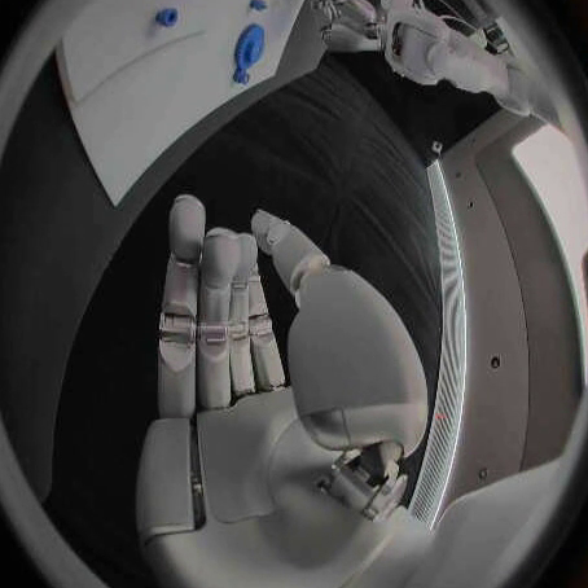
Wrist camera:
[INFO] the spot at pixel (174, 159) distance to camera: 19 centimeters
[INFO] the spot at pixel (404, 284)/the spot at pixel (350, 250) farther from lens: the spot at pixel (404, 284)
[INFO] nearest to cam (the spot at pixel (421, 191)|the spot at pixel (386, 277)): the spot at pixel (386, 277)
[INFO] range the spot at pixel (310, 220) to the spot at pixel (350, 250): 25 centimeters
[INFO] the spot at pixel (310, 220) or the spot at pixel (355, 202) farther away: the spot at pixel (355, 202)
